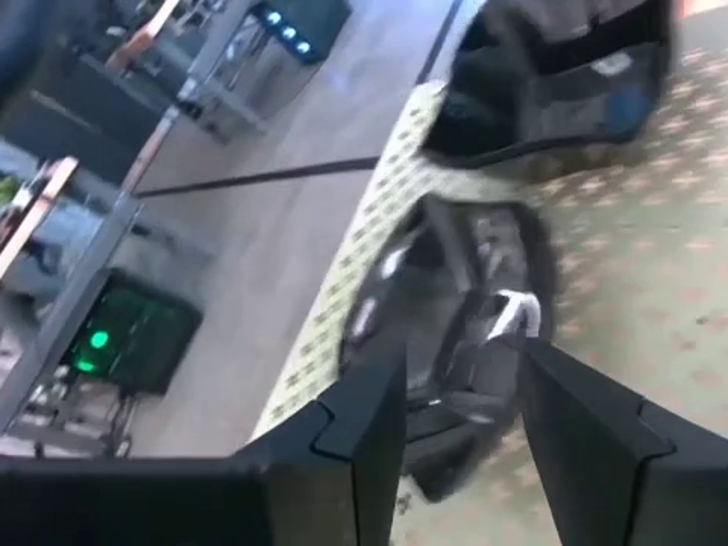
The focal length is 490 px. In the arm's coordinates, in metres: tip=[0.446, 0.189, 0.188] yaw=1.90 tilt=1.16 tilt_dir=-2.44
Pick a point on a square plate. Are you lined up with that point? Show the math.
Square plate: pixel (552, 76)
Where the gripper would land if lowered straight down: (575, 434)
Offset right in the picture ≈ 0.028 m, ignoring height (the point only appears left of the landing spot because of the viewpoint)
Offset up in the picture ≈ 0.143 m
Picture right, in the arm's axes = (cos(yaw), sin(yaw)) = (cos(1.90), sin(1.90)) = (-0.323, 0.946)
Picture up, in the arm's axes = (-sin(yaw), cos(yaw)) = (-0.946, -0.323)
Move = offset right × picture right + offset up × picture up = 0.028 × (-0.323, 0.946) + 0.143 × (-0.946, -0.323) = (-0.144, -0.020) m
Goal = tip + move = (0.446, 0.189) + (-0.144, -0.020) = (0.302, 0.169) m
Distance to move = √((-0.144)² + (-0.020)²) = 0.145 m
Lined up (within 0.02 m)? 0.145 ≥ 0.02, so no
